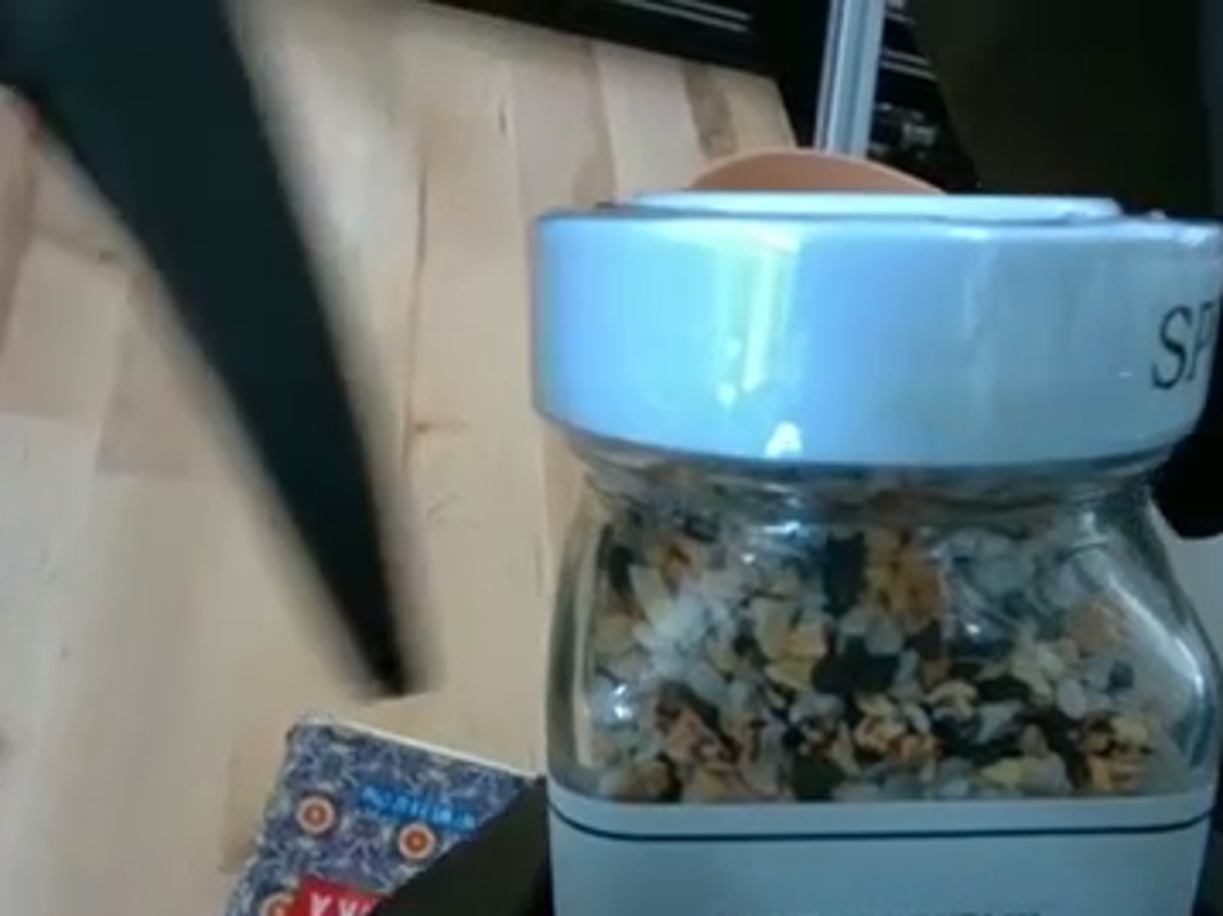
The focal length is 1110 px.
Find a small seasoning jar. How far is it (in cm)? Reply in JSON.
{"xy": [872, 387], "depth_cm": 5.6}
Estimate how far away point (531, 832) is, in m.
0.090
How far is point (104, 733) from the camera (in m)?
0.279
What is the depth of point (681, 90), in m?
0.544
